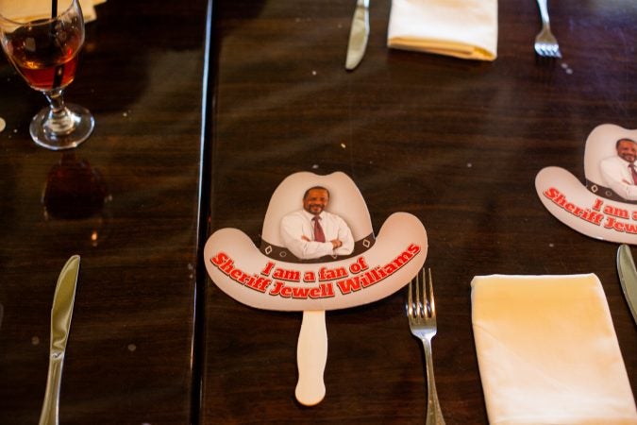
1. What is the longest measurement of the wine glass base (cm)? Spell it out.
seven centimetres
2. How wide does the white cowboy hat cutout seen at 321,274 measure (cm)? Spell it out.
twenty-three centimetres
3. Check whether the width of the fork tines seen at 423,301 is under 5 centimetres. Reply YES or NO.
YES
